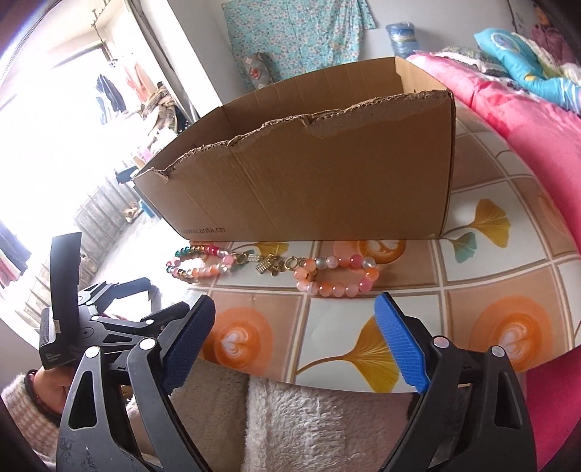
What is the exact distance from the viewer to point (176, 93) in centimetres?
141.3

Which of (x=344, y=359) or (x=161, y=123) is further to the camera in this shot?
(x=161, y=123)

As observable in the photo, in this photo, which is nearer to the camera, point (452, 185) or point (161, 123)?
point (452, 185)

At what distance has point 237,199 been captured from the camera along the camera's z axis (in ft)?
0.578

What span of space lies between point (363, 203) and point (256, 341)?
0.121m

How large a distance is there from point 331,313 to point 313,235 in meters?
0.070

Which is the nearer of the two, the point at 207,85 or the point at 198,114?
the point at 207,85

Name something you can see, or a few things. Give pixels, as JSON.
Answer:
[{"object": "pink-orange bead bracelet", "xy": [335, 277]}]

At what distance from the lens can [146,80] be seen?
4.811ft

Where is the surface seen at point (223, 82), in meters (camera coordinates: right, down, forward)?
(-0.618, -1.324, 1.492)

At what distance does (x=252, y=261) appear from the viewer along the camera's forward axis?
7.79 inches

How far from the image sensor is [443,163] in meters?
0.102

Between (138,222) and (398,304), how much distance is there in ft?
7.545

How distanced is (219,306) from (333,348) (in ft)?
0.339

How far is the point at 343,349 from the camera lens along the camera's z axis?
12.0cm

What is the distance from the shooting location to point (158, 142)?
4.915 ft

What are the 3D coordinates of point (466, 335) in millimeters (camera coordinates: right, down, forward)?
(100, 57, 92)

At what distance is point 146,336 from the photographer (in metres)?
0.148
